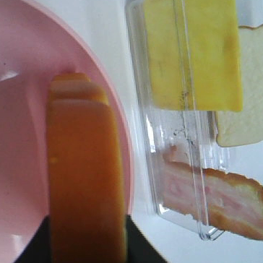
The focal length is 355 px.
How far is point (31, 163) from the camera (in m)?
0.212
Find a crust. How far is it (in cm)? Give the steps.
Position in the image: (84, 207)
Endpoints: (49, 206), (124, 202)
Size in pixels = √((124 - 49)² + (206 - 202)²) = 75 px
Physical size ≈ 1.7 cm
Distance = focal length × physical size / size in pixels = 355 × 1.7 / 75 = 8.0 cm
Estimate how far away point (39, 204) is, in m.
0.218
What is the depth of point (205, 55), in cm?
22.1
